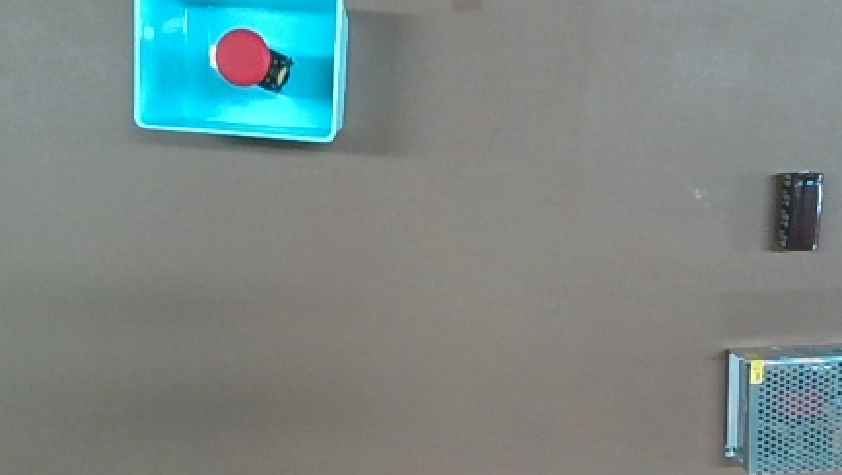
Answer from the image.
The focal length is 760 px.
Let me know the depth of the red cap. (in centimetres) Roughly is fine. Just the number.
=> 52
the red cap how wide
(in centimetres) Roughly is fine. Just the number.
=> 4
